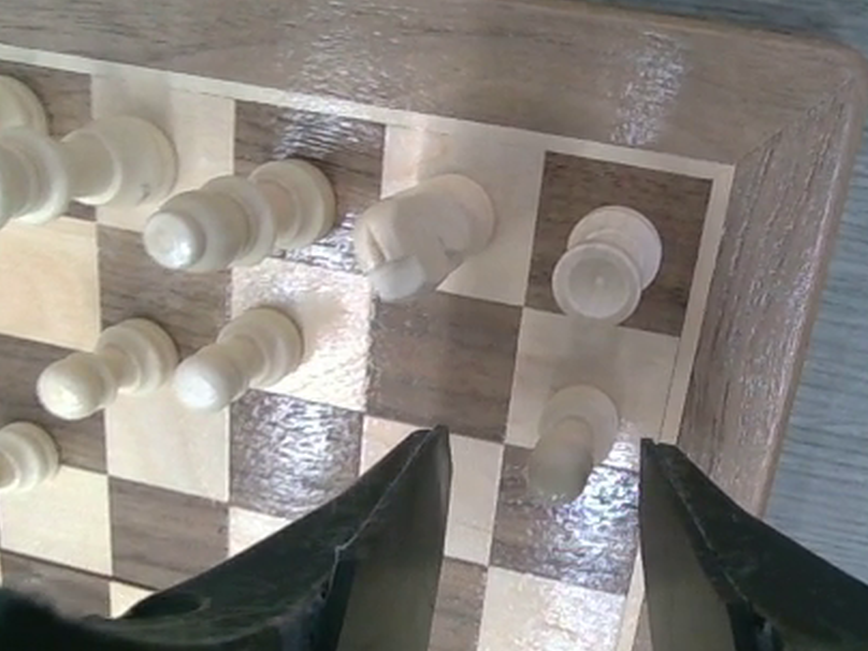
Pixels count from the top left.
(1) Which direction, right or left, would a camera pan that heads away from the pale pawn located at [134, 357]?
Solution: right
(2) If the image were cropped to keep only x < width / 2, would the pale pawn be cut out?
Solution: no
